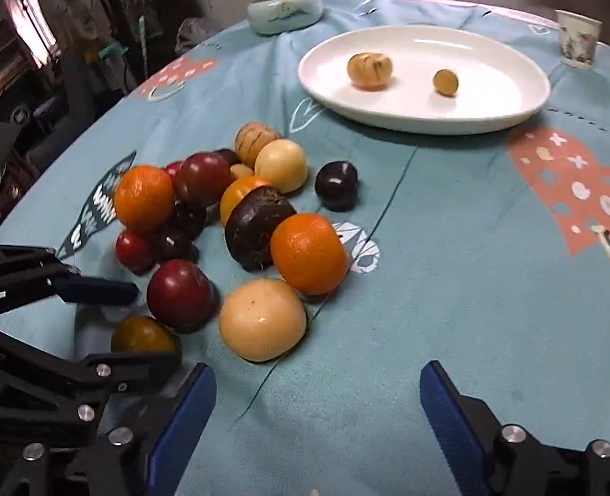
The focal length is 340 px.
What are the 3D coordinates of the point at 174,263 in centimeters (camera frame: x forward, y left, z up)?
(18.4, 7.5, -0.8)

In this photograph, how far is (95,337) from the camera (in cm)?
20.1

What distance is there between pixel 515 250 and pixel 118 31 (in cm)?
220.3

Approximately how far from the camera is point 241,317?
159mm

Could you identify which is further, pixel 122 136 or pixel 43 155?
pixel 43 155

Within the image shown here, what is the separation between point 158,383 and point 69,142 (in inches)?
83.27

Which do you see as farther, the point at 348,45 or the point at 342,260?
the point at 348,45

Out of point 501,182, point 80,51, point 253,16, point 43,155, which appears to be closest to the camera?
point 501,182

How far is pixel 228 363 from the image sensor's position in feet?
0.571

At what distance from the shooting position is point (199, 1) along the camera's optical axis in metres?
1.336

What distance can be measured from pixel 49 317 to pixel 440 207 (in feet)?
1.057

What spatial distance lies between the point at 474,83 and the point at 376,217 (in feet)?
0.704

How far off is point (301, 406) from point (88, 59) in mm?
2759

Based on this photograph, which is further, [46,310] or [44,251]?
[46,310]

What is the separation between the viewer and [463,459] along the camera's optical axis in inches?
2.71

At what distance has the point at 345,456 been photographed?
13.3 centimetres

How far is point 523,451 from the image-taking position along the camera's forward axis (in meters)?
0.056

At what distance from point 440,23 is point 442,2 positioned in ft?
0.547

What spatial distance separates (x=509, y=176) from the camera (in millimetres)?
210

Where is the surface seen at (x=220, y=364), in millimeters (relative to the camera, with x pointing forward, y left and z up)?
(175, 47, -63)

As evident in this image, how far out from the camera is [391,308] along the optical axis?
17.6 cm

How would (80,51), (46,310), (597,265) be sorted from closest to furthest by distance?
(597,265) → (46,310) → (80,51)

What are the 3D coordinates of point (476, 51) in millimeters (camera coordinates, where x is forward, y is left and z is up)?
(320, -203, 245)
